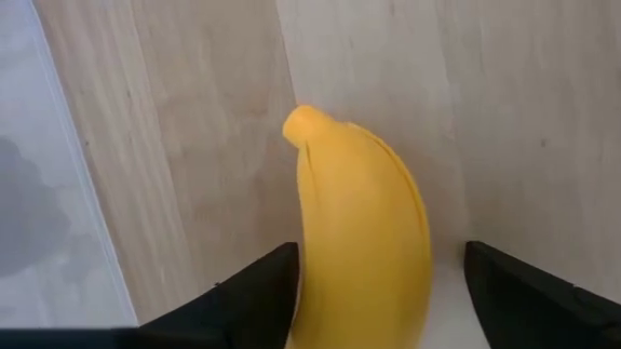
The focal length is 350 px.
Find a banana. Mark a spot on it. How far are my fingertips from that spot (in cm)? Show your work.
Where the fingertips would meet: at (381, 255), depth ≈ 10.9 cm
Banana: at (365, 277), depth ≈ 9.3 cm
Ahead = object depth − fingertip depth = 9.3 − 10.9 = -1.6 cm
Right of the fingertips ≈ -0.6 cm
Down from the fingertips ≈ 0.3 cm
Distance = √(ahead² + right² + down²) = √((-1.6)² + (-0.6)² + 0.3²) = 1.7 cm
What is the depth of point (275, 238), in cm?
11.8
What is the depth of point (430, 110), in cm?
10.8
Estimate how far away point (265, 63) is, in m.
0.111
